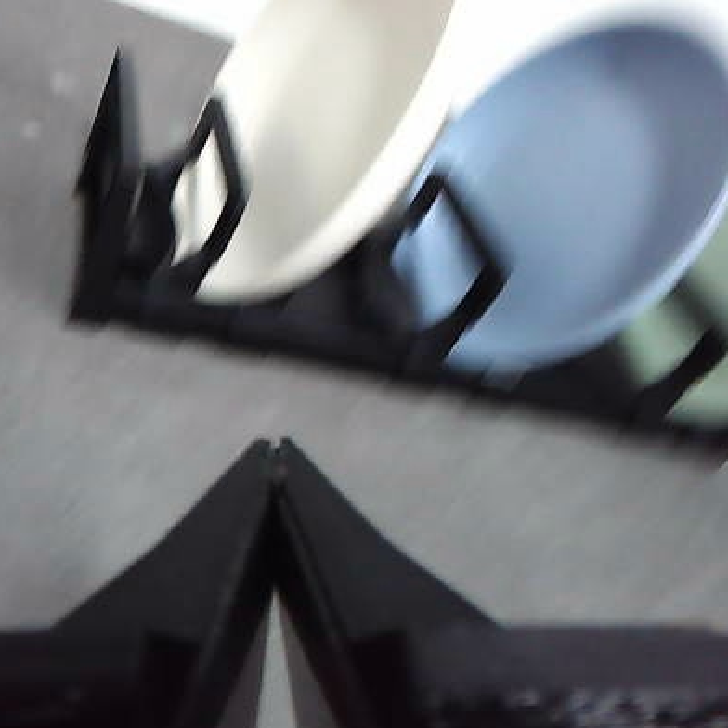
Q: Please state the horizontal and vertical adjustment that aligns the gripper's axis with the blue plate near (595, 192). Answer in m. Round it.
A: right 0.17, then down 0.03
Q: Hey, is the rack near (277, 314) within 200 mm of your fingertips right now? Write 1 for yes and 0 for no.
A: 0
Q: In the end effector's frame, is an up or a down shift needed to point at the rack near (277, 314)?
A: down
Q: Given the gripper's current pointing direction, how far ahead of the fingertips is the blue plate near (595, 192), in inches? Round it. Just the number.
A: 13
